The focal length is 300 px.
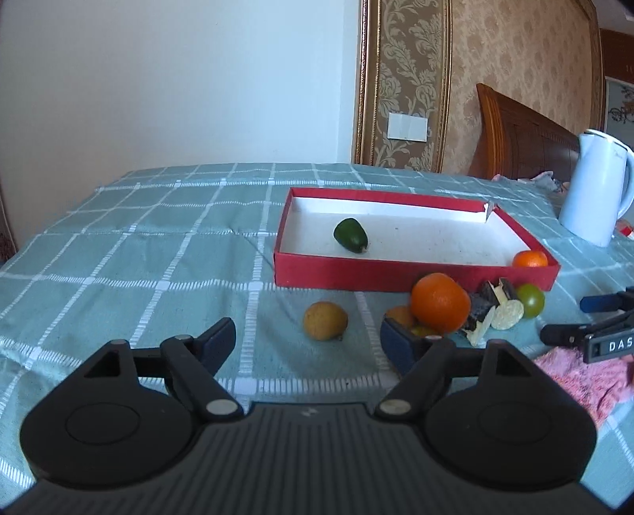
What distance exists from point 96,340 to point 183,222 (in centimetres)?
21.9

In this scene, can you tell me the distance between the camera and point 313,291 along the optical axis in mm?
252

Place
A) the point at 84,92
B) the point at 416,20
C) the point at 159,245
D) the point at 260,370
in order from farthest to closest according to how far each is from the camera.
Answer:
1. the point at 416,20
2. the point at 84,92
3. the point at 159,245
4. the point at 260,370

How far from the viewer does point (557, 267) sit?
238 millimetres

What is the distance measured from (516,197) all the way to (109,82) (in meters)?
1.164

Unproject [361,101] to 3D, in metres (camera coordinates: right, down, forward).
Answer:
(0.163, -0.454, 0.809)

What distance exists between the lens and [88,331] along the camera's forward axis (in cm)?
18.2

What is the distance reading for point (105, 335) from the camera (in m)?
0.183

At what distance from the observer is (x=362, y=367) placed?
0.180 meters

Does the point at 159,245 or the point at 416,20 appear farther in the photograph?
the point at 416,20

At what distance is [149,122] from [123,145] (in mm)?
108

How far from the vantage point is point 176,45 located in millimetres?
636

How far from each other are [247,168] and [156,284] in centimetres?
43.4

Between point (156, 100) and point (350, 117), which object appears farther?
point (350, 117)

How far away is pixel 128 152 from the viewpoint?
2.394 ft

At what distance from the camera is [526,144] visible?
1.120 m

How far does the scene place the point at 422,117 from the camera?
91.6cm

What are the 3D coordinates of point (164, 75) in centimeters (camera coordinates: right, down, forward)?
(-41.5, -50.6, 66.7)

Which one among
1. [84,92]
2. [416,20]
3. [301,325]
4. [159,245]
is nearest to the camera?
[301,325]

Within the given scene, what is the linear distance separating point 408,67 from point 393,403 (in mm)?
1041

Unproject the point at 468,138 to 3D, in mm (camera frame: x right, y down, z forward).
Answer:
(704, -492, 1095)

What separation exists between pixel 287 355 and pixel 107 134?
34.16 inches

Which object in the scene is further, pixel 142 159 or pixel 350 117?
pixel 350 117
